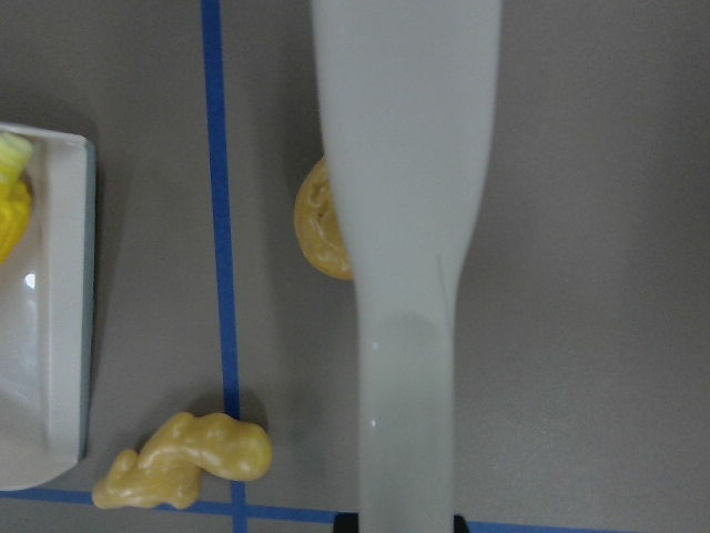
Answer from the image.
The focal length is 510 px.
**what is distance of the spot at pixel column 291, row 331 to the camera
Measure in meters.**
0.305 m

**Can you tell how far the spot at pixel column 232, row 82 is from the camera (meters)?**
0.269 m

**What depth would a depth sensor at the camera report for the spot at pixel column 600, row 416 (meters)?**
0.300 m

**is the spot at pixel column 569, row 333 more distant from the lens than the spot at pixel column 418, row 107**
yes

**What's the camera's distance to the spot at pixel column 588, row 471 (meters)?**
0.310 m

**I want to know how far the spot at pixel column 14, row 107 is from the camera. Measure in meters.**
0.284 m

